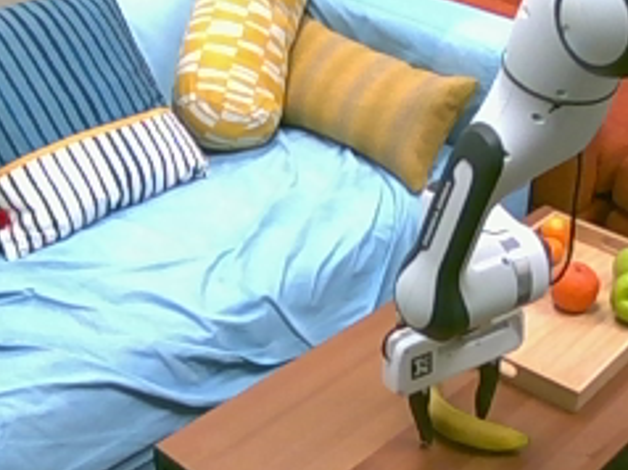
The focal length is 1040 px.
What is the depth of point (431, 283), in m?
1.08
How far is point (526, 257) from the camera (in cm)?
113.0
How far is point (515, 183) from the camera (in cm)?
100.4
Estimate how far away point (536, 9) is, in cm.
93.5
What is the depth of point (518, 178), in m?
1.00
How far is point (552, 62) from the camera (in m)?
0.94
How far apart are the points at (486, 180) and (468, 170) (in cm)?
2.6
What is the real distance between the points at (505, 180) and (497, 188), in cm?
1.1
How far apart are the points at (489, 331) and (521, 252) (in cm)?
19.9
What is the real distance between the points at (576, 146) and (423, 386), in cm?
39.5
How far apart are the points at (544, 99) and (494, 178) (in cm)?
8.7
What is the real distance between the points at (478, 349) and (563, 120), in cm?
40.6
